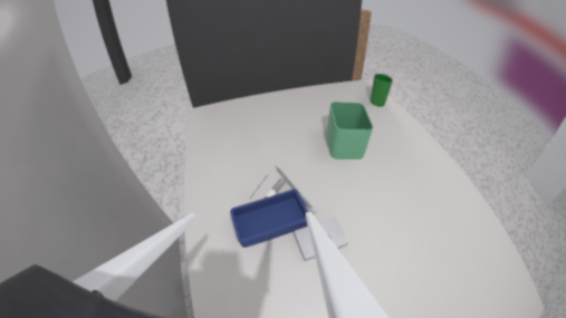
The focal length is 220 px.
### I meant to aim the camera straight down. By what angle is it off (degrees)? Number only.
43

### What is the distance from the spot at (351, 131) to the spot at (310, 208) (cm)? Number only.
17.1

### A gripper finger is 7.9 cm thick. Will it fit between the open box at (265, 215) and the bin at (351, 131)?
yes

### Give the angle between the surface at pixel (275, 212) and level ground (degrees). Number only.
0

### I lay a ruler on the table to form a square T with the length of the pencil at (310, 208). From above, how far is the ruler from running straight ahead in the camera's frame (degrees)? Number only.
57

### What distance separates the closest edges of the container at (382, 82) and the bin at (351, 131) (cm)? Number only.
15.7

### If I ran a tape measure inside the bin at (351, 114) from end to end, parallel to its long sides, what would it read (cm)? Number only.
9.9

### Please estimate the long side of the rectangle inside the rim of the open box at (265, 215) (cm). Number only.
11.7

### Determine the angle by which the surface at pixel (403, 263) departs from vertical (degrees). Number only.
90

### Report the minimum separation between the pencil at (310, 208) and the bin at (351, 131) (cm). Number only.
11.6

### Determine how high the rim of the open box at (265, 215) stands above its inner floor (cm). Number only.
2.3

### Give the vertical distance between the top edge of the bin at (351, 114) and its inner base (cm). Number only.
8.5

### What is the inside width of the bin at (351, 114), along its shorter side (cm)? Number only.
7.9

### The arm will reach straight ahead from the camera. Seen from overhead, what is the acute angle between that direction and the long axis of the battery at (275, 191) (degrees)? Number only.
35

